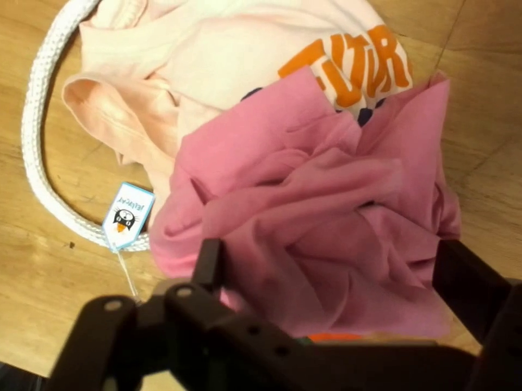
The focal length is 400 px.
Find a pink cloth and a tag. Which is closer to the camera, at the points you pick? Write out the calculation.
Pink cloth: pixel (324, 199), depth ≈ 15.3 cm
Tag: pixel (130, 207), depth ≈ 31.8 cm
Compare the depths: 15.3 < 31.8
Closer: pink cloth
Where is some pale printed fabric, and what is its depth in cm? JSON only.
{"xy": [179, 55], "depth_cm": 25.2}
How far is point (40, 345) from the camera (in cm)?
38.1
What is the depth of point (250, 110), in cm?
19.0
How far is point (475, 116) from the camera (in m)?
0.266
